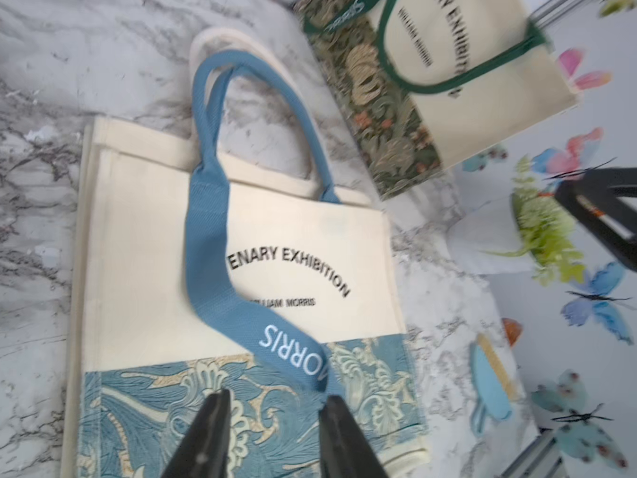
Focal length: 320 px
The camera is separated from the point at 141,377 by 205 mm.
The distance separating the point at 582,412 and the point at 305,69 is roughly 756 mm.
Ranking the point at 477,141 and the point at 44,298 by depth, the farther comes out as the point at 477,141.
